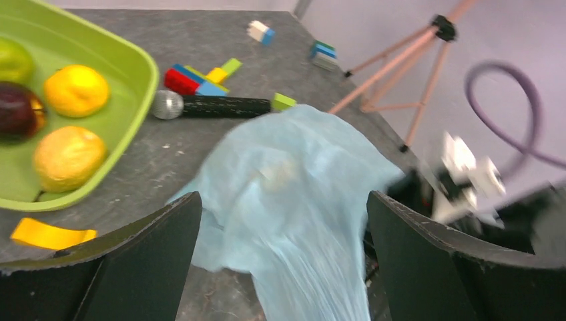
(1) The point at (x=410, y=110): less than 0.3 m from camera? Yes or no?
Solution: No.
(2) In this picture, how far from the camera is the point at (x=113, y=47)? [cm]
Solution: About 43.6 cm.
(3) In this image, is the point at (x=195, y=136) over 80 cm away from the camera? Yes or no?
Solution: No.
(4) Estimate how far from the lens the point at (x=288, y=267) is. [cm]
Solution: About 28.7 cm.
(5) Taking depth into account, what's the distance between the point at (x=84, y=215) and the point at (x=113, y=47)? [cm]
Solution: About 25.1 cm.
